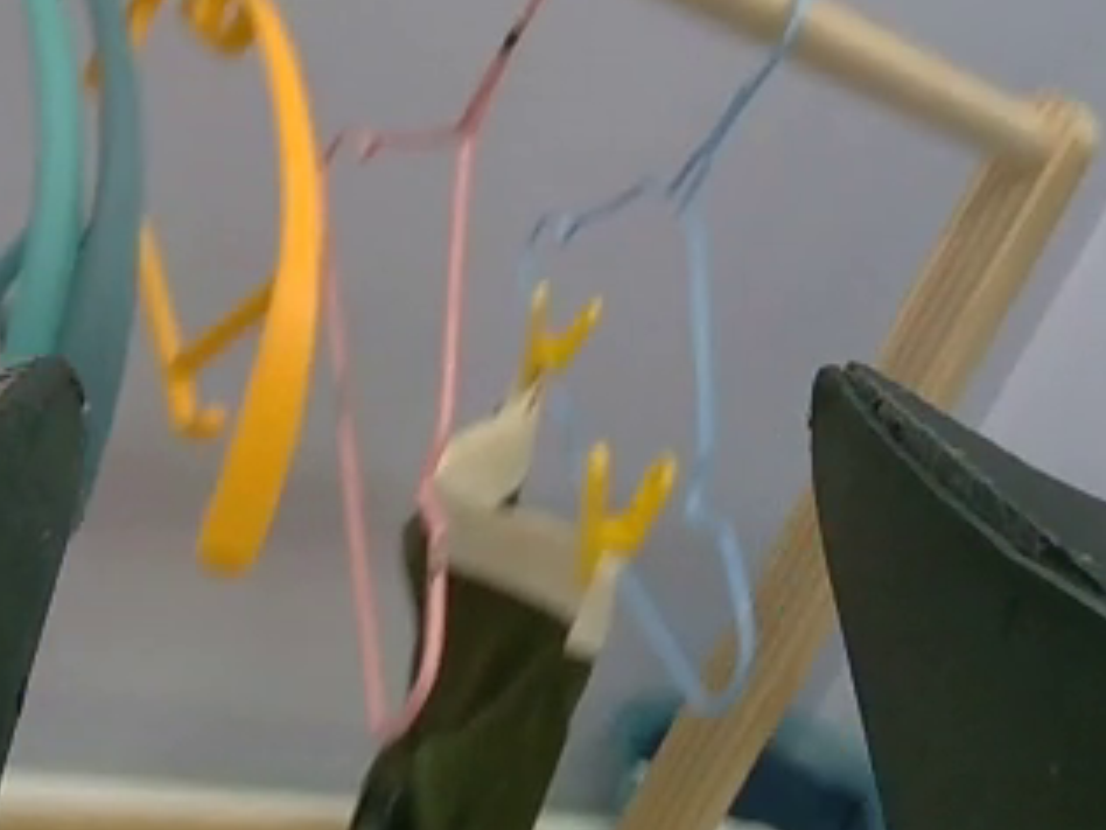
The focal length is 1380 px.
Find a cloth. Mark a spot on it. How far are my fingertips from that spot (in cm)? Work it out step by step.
Where the fingertips would meet: pixel (450, 388), depth: about 14.9 cm
Cloth: pixel (453, 793), depth: about 53.7 cm
Ahead = object depth - fingertip depth = 53.7 - 14.9 = 38.8 cm
Right of the fingertips: about -1.2 cm
Down from the fingertips: about 20.3 cm
Distance = sqrt(ahead^2 + right^2 + down^2) = sqrt(38.8^2 + (-1.2)^2 + 20.3^2) = 43.8 cm
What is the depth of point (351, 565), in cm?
84.6
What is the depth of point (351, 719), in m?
0.901
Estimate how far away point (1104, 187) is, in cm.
102.7
